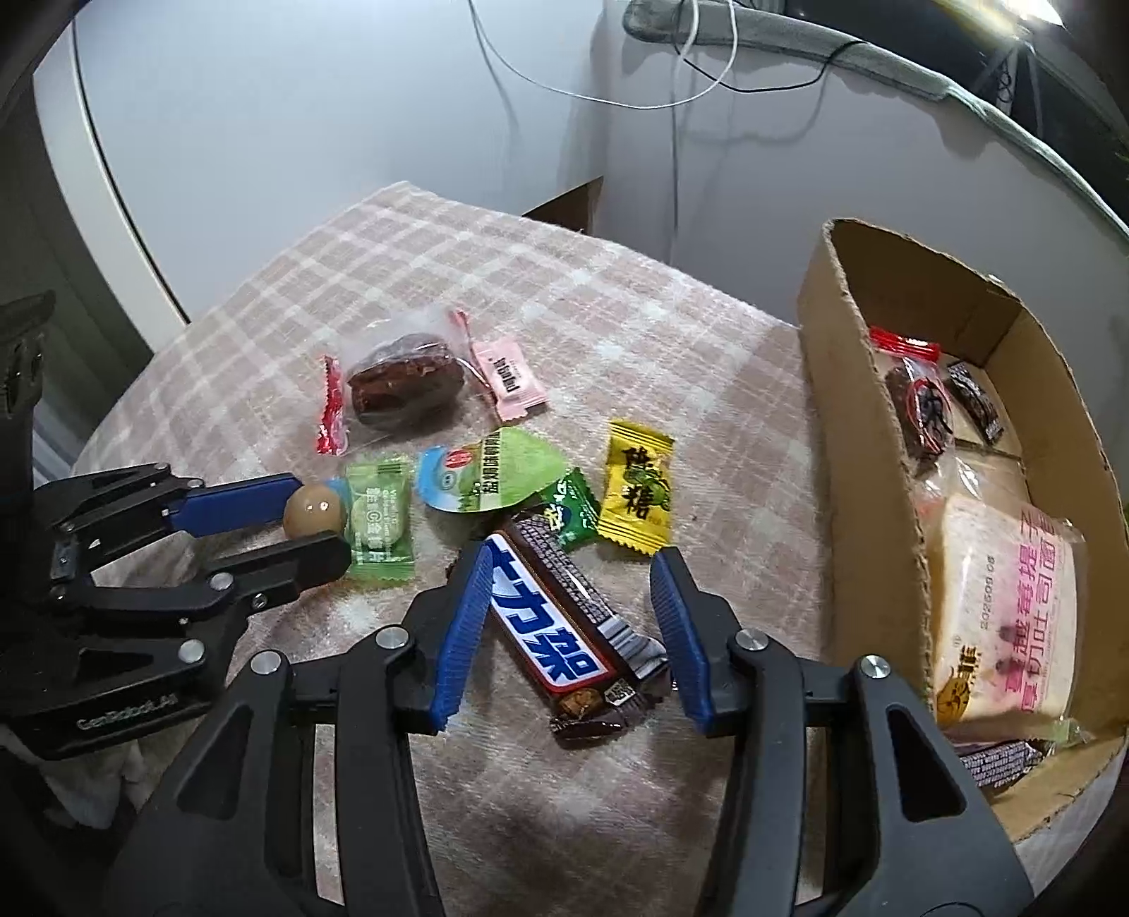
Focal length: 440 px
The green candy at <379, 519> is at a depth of 5.8 in.
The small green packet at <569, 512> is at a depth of 5.8 in.
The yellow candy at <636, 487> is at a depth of 5.8 in.
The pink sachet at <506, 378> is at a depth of 7.3 in.
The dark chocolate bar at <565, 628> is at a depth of 4.5 in.
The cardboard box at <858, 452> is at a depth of 4.7 in.
